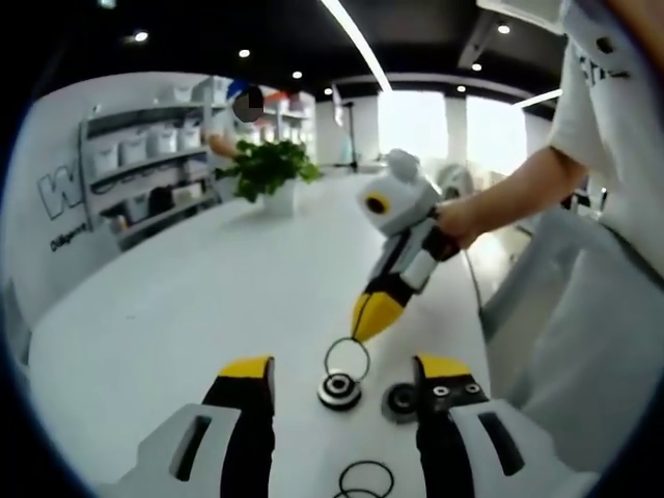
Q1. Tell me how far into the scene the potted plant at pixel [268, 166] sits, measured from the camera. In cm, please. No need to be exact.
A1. about 68 cm

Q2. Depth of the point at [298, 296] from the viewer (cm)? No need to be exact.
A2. about 35 cm

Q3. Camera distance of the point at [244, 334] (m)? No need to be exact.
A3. about 0.27 m

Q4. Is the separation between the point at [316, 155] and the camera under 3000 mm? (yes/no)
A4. no

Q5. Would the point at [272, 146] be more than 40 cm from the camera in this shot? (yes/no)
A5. yes

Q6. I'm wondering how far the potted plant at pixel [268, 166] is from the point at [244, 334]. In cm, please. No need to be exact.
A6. about 59 cm

